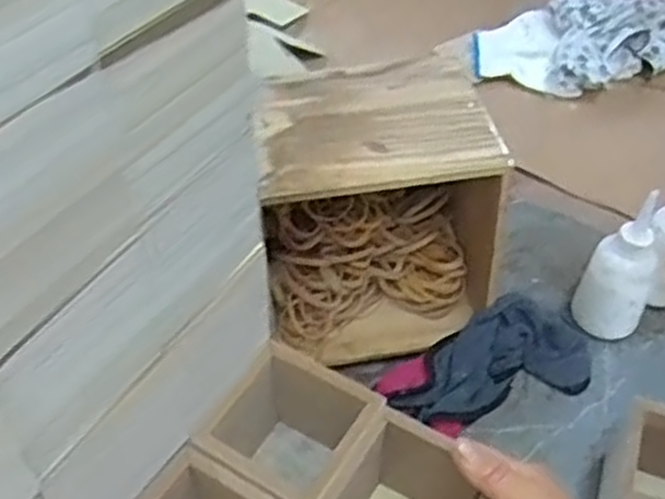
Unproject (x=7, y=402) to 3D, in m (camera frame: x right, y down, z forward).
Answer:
(-0.127, 0.060, 0.316)

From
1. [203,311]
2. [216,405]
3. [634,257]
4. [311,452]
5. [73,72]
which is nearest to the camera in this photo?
[73,72]

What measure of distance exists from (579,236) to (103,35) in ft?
2.126

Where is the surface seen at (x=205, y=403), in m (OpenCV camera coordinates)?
(-0.077, 0.093, 0.481)

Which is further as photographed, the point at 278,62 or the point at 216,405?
the point at 278,62

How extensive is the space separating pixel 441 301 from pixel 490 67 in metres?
0.444

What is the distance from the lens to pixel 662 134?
3.215 feet

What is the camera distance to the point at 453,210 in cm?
74.6

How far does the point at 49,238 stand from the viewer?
30.3cm

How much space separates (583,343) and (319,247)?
253 millimetres

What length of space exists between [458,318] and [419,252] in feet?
0.248

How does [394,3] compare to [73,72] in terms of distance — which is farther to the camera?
[394,3]

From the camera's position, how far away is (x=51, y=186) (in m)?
0.292

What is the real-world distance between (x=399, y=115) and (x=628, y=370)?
1.056ft

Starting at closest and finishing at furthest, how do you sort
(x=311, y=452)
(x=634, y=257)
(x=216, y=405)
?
(x=216, y=405)
(x=311, y=452)
(x=634, y=257)

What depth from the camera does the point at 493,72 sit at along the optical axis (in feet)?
3.416

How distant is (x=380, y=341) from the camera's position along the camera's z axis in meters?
0.725

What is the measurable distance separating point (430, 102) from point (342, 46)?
1.466ft

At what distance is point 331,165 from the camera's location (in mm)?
597

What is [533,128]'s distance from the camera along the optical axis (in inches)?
39.50

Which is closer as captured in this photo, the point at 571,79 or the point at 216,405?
the point at 216,405

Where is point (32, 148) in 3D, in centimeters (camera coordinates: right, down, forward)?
(-10.1, -3.4, 27.4)

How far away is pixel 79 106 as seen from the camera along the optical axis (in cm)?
28.5
